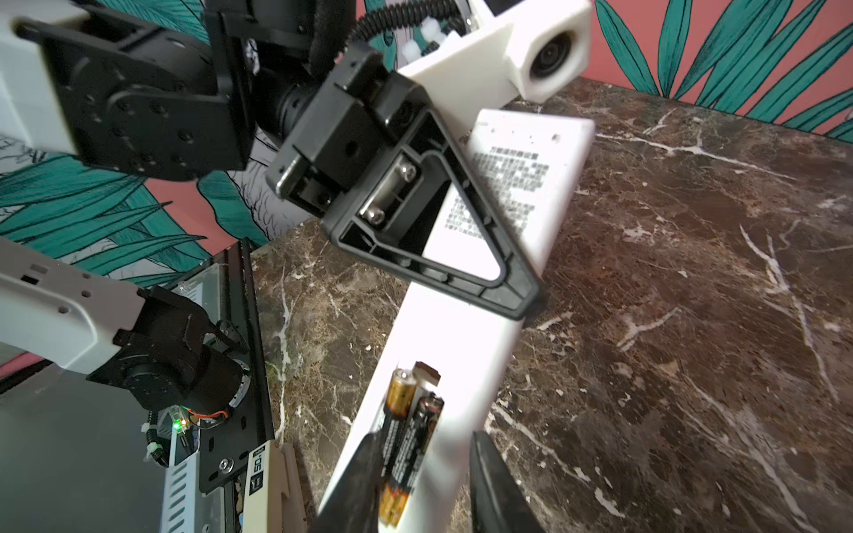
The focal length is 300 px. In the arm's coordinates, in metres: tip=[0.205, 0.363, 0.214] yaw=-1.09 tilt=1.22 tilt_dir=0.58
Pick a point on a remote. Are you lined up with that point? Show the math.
Remote: pixel (462, 333)
Going straight down, the gripper lands at: (433, 461)
Error right in the picture ≈ 0.016 m
Error up in the picture ≈ 0.036 m
Picture right, in the arm's axes = (cos(yaw), sin(yaw)) = (cos(-1.09), sin(-1.09)) = (0.462, -0.887)
Picture up, in the arm's axes = (-sin(yaw), cos(yaw)) = (0.887, 0.462)
Move = error right · picture right + error up · picture up = 0.016 · (0.462, -0.887) + 0.036 · (0.887, 0.462) = (0.039, 0.002) m
Target = tip + move = (0.205, 0.363) + (0.039, 0.002) = (0.244, 0.365) m
Distance to move = √(0.039² + 0.002²) = 0.039 m
Lined up (within 0.02 m)? 0.039 ≥ 0.02, so no
